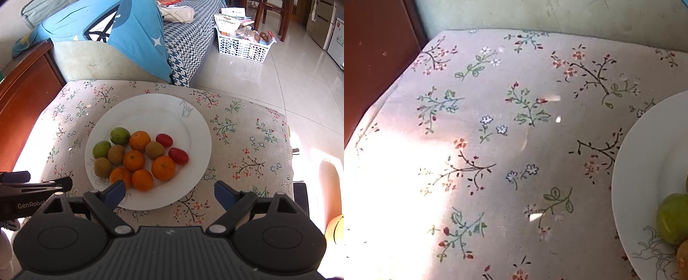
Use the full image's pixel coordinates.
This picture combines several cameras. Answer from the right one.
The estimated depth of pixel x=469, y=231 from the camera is 24.4 cm.
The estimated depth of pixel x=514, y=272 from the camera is 21.9 cm.
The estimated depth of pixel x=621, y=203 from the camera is 22.1 cm.
